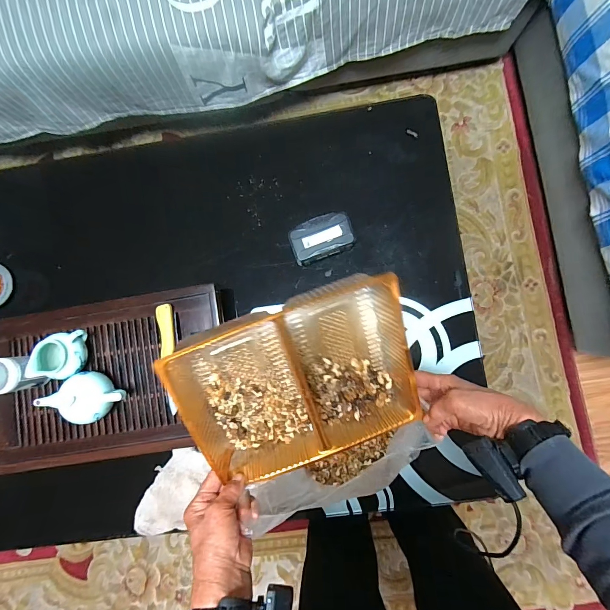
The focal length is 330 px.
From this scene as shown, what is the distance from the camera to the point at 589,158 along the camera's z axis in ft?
2.560

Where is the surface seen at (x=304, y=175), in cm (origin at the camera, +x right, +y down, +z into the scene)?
(-0.1, -26.0, 66.7)

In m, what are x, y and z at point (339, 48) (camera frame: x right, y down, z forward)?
(0.091, -0.670, 0.866)

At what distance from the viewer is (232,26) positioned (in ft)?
2.464

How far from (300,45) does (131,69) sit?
42.4cm

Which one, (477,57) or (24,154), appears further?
(24,154)

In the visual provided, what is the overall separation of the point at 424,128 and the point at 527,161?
2.029 ft

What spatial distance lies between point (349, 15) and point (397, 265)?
63.4 centimetres

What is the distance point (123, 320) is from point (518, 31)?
4.149 ft

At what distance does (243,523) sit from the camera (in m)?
0.400

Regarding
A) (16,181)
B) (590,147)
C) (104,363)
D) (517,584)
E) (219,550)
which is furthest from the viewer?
(517,584)

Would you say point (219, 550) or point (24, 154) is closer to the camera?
point (219, 550)

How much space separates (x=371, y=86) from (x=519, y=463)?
1174 mm

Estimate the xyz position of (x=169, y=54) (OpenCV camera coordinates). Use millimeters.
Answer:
(-319, -589, 779)

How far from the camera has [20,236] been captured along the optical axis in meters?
0.739

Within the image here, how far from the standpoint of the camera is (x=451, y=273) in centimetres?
64.4

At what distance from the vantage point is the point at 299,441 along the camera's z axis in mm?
472

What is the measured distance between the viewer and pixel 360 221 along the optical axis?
66.3 cm

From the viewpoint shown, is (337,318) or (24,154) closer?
(337,318)

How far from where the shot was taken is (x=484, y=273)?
1.048 metres

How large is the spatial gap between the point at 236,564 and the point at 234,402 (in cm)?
17.6

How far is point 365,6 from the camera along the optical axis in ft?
2.547

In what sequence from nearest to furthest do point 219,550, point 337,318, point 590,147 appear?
point 219,550 < point 337,318 < point 590,147
